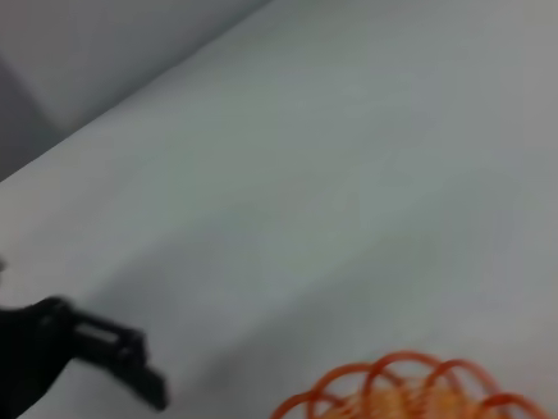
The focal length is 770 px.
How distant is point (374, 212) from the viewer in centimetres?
46.7

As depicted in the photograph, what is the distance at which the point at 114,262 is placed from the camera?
55.6 cm

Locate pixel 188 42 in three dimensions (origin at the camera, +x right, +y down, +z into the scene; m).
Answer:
(-0.091, -0.168, 0.783)

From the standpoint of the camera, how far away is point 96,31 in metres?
0.742

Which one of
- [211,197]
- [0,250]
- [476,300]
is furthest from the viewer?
[0,250]

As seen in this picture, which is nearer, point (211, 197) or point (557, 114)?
point (557, 114)

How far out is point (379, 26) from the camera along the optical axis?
0.645 metres

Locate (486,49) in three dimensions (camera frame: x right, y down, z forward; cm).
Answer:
(14.6, -11.2, 54.5)

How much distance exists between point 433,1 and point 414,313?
0.332 metres

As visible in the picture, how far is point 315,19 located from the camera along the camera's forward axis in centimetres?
71.0

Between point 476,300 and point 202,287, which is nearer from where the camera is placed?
point 476,300

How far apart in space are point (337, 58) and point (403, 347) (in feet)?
1.051

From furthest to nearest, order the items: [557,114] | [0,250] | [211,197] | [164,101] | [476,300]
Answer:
[164,101], [0,250], [211,197], [557,114], [476,300]

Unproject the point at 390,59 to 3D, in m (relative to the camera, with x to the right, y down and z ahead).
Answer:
(0.086, -0.115, 0.595)

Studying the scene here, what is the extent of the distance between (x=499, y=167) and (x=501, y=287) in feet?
0.307

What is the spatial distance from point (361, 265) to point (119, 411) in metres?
0.158

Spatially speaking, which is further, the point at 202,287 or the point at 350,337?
the point at 202,287

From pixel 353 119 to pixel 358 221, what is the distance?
114 millimetres

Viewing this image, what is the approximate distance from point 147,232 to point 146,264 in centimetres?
3.6

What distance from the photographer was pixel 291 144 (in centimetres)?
56.7

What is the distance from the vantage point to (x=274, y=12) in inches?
30.09

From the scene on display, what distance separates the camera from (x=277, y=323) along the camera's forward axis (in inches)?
17.02

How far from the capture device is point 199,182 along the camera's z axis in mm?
585
